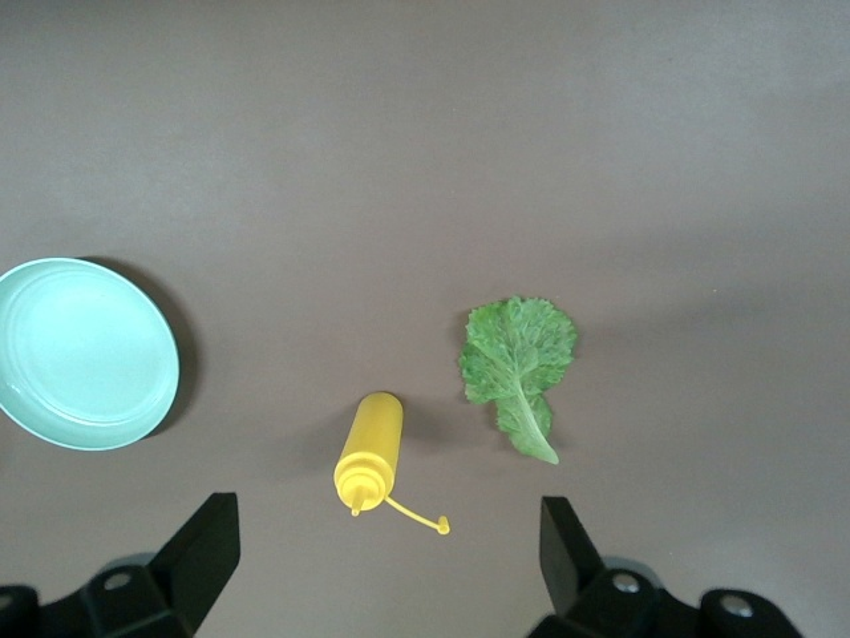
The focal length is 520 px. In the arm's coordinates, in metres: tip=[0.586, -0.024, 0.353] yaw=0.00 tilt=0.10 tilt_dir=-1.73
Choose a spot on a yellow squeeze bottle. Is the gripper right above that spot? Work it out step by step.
Yellow squeeze bottle: at (364, 475)
Going straight down, the gripper lands at: (418, 305)
Offset right in the picture ≈ -0.040 m
Offset up in the picture ≈ -0.104 m
Picture right, in the arm's axes = (cos(yaw), sin(yaw)) = (cos(0.00), sin(0.00)) = (1.000, 0.000)
Picture up, in the arm's axes = (-sin(yaw), cos(yaw)) = (0.000, 1.000)
Move = offset right × picture right + offset up × picture up = -0.040 × (1.000, 0.000) + (-0.104) × (0.000, 1.000) = (-0.040, -0.104) m
New position = tip + move = (0.586, -0.024) + (-0.040, -0.104) = (0.546, -0.128) m
Distance to move = √((-0.040)² + (-0.104)²) = 0.111 m
Lined up (within 0.02 m)? 0.111 ≥ 0.02, so no
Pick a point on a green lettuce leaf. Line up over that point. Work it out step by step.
Green lettuce leaf: at (521, 339)
Going straight down, the gripper lands at: (418, 305)
Offset right in the picture ≈ 0.100 m
Offset up in the picture ≈ -0.032 m
Picture right, in the arm's axes = (cos(yaw), sin(yaw)) = (cos(0.00), sin(0.00)) = (1.000, 0.000)
Picture up, in the arm's axes = (-sin(yaw), cos(yaw)) = (0.000, 1.000)
Move = offset right × picture right + offset up × picture up = 0.100 × (1.000, 0.000) + (-0.032) × (0.000, 1.000) = (0.100, -0.032) m
New position = tip + move = (0.586, -0.024) + (0.100, -0.032) = (0.686, -0.056) m
Distance to move = √(0.100² + (-0.032)²) = 0.105 m
Already lined up (within 0.02 m)? 0.105 ≥ 0.02, so no
